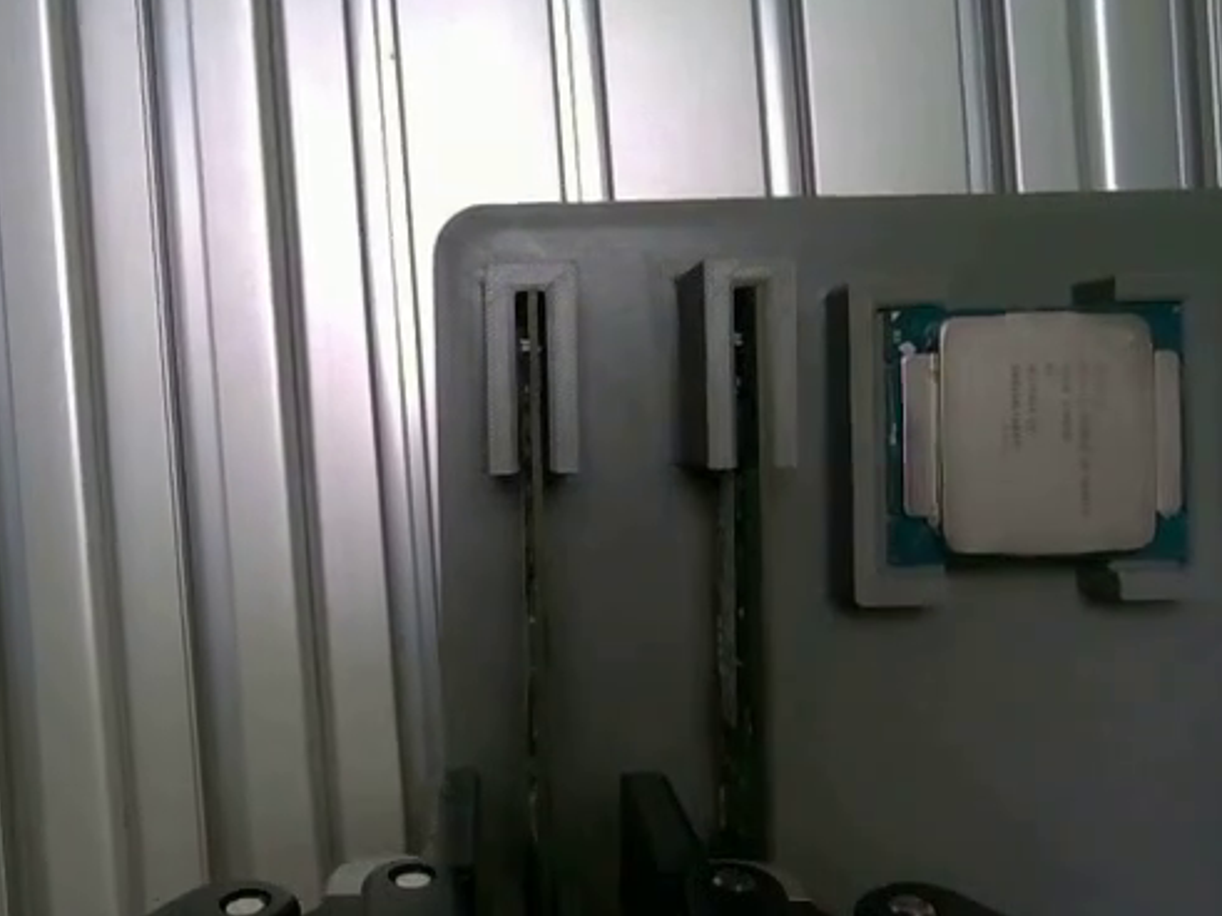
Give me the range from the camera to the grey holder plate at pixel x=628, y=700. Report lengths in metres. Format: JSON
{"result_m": 0.183}

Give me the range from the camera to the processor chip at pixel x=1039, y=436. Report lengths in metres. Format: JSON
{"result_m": 0.169}

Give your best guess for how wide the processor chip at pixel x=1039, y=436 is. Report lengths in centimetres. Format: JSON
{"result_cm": 3.9}

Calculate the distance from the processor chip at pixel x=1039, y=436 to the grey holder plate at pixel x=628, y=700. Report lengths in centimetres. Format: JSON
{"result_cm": 8.6}

